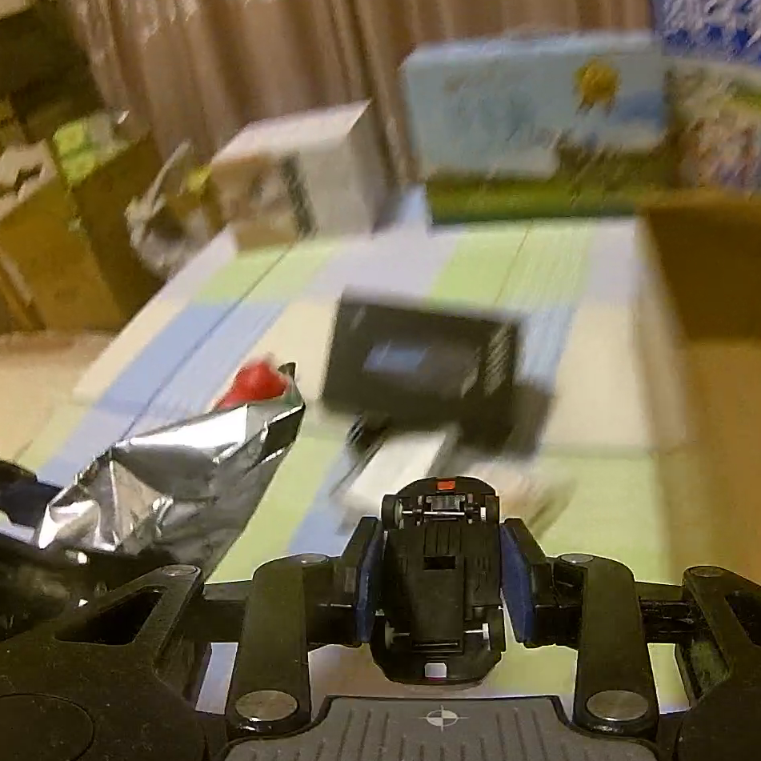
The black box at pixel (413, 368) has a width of 81 millimeters.
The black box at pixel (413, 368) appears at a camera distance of 381 millimeters.
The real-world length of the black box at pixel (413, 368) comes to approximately 120 millimeters.
